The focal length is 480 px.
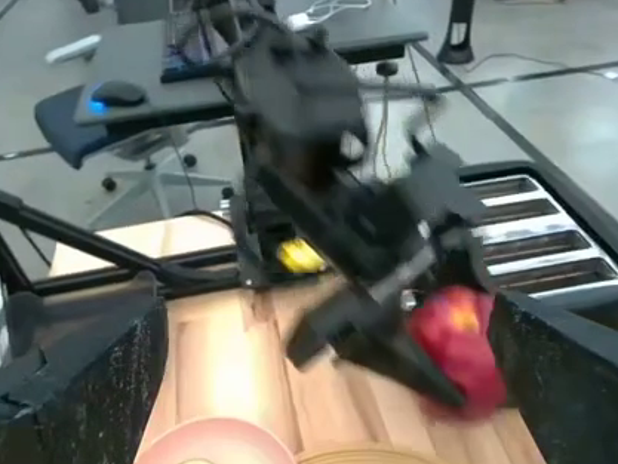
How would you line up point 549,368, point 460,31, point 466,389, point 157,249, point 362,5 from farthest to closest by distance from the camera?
point 460,31, point 362,5, point 157,249, point 466,389, point 549,368

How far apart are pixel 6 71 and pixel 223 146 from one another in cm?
210.7

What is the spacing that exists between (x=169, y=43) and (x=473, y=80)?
2.215m

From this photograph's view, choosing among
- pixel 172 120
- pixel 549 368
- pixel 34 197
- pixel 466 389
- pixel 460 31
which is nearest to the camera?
pixel 549 368

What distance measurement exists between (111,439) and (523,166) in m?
0.632

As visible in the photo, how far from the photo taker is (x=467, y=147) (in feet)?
7.863

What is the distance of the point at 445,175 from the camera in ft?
0.993

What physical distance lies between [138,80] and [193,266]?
0.592 m

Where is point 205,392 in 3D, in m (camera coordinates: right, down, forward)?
(-0.126, 0.194, 0.580)

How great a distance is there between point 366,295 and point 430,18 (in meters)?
3.788

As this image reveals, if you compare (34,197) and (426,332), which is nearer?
(426,332)

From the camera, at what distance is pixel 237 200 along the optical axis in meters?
0.794

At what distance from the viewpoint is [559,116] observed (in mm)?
2588

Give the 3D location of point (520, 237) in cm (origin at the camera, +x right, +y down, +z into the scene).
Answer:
(23.1, 0.6, 53.5)

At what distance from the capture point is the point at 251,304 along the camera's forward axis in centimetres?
67.8

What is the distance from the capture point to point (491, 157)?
2.328 meters

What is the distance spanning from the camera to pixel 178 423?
55.3 cm

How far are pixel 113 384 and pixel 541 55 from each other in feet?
11.991

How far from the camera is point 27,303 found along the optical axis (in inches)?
23.89

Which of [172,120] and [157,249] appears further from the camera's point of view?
[172,120]

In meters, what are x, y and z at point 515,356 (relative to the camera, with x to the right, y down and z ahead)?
(0.042, 0.025, 0.099)

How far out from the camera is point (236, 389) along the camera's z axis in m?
0.582

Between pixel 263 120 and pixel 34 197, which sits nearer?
pixel 263 120
